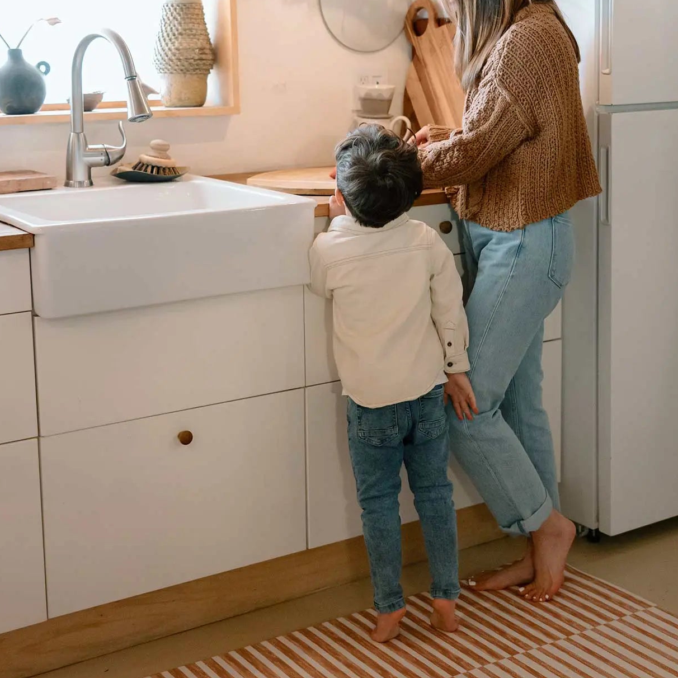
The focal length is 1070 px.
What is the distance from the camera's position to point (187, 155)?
104 inches

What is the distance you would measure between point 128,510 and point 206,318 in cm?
40

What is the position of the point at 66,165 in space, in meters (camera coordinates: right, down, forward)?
(-0.60, -0.38, 2.36)

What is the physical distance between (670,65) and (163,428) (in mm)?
1401

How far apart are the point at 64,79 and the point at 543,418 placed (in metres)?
1.39

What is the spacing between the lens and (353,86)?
281cm

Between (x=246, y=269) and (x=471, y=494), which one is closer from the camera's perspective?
(x=246, y=269)

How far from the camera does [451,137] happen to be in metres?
2.17

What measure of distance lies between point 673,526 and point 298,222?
1346 mm

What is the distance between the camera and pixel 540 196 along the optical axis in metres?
2.16

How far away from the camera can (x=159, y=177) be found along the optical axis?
240 centimetres

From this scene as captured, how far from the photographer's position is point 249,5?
8.70 feet

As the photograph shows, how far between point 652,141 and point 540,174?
443 mm

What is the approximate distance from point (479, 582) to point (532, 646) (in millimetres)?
279

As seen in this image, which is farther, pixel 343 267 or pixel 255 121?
pixel 255 121

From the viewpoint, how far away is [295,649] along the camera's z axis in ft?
7.15

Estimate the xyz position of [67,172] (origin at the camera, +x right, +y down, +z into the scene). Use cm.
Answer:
(-59, -36, 234)

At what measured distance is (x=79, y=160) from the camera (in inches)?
91.9

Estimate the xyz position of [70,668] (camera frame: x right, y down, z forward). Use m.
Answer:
(-0.53, 0.64, 2.11)

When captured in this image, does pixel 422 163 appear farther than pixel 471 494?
No

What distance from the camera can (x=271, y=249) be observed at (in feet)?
6.81
